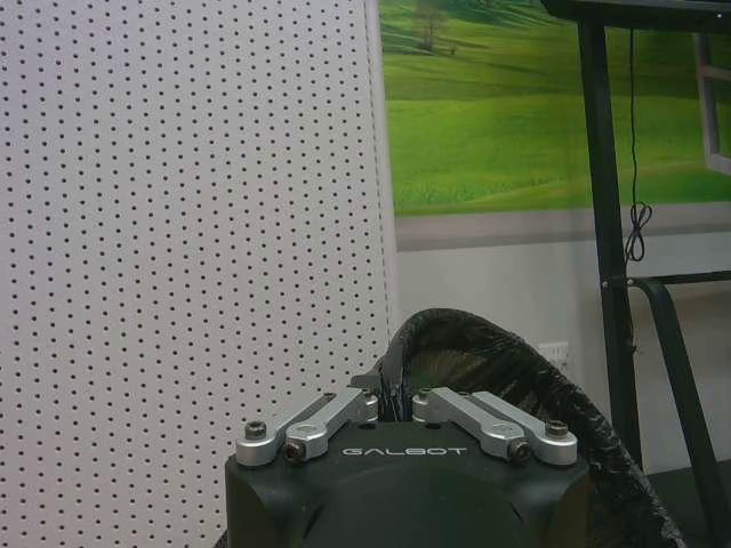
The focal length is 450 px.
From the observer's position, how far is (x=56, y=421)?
1.527 feet

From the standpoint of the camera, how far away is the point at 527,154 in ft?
3.78

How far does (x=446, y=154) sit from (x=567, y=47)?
1.517 feet

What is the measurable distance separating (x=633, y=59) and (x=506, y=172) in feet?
1.65

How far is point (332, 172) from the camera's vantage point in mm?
530

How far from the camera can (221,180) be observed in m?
0.51

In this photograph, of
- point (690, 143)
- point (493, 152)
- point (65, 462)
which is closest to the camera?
point (65, 462)

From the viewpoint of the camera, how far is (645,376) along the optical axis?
119.0 cm

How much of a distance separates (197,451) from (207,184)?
0.29 m

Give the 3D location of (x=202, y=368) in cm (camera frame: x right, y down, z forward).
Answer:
(-18.0, 9.5, 49.3)

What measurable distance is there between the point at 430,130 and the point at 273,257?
2.422 feet

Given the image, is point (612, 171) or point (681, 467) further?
point (681, 467)

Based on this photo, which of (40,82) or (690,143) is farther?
(690,143)

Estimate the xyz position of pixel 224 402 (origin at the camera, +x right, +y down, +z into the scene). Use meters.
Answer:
(-0.157, 0.134, 0.496)

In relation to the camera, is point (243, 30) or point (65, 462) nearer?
point (65, 462)

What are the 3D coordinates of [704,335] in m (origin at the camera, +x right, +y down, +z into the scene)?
(0.924, 0.147, 1.225)

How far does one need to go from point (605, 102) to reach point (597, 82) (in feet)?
0.16

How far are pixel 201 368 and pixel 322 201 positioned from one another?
0.23 m

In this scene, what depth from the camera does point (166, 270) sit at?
1.612 ft

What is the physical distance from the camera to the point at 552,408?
326 millimetres

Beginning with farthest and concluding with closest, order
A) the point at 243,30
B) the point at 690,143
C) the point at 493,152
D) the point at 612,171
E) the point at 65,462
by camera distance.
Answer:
the point at 690,143
the point at 493,152
the point at 612,171
the point at 243,30
the point at 65,462

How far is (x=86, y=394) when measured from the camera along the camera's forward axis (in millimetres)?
471

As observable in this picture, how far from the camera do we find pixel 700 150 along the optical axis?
124.6 centimetres
